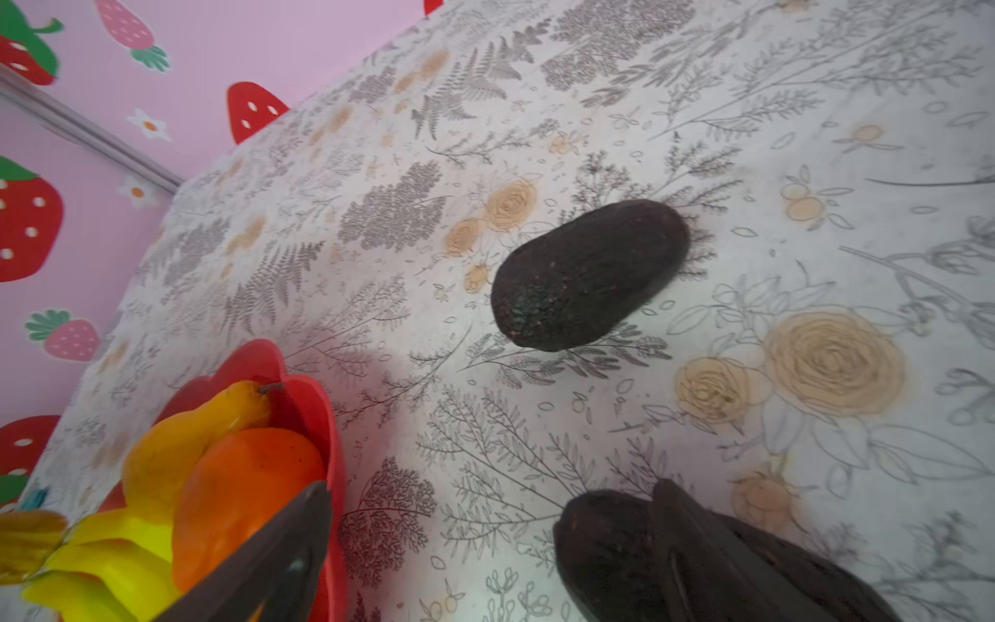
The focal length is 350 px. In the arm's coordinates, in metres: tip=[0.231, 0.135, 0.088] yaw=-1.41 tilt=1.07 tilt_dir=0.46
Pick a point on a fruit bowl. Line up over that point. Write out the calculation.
Fruit bowl: pixel (302, 407)
Spot straight below the gripper: (573, 505)
Error right in the picture ≈ -0.153 m
Error up in the picture ≈ 0.051 m
Picture right, in the arm's axes = (cos(yaw), sin(yaw)) = (cos(-1.41), sin(-1.41)) = (0.160, -0.987)
Picture up, in the arm's axes = (-sin(yaw), cos(yaw)) = (0.987, 0.160)
Move = error right × picture right + error up × picture up = -0.153 × (0.160, -0.987) + 0.051 × (0.987, 0.160) = (0.026, 0.159) m
Goal = tip + move = (0.231, 0.135) + (0.026, 0.159) = (0.257, 0.294) m
Distance to move = √(0.026² + 0.159²) = 0.161 m
Lined up before moving (within 0.02 m)? 0.161 ≥ 0.02, so no
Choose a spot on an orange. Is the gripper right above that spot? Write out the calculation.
Orange: pixel (257, 469)
Spot straight below the gripper: (573, 505)
Error right in the picture ≈ -0.148 m
Error up in the picture ≈ 0.016 m
Picture right, in the arm's axes = (cos(yaw), sin(yaw)) = (cos(-1.41), sin(-1.41)) = (0.160, -0.987)
Picture up, in the arm's axes = (-sin(yaw), cos(yaw)) = (0.987, 0.160)
Move = error right × picture right + error up × picture up = -0.148 × (0.160, -0.987) + 0.016 × (0.987, 0.160) = (-0.008, 0.149) m
Goal = tip + move = (0.231, 0.135) + (-0.008, 0.149) = (0.223, 0.284) m
Distance to move = √((-0.008)² + 0.149²) = 0.149 m
Lined up (within 0.02 m)? 0.149 ≥ 0.02, so no
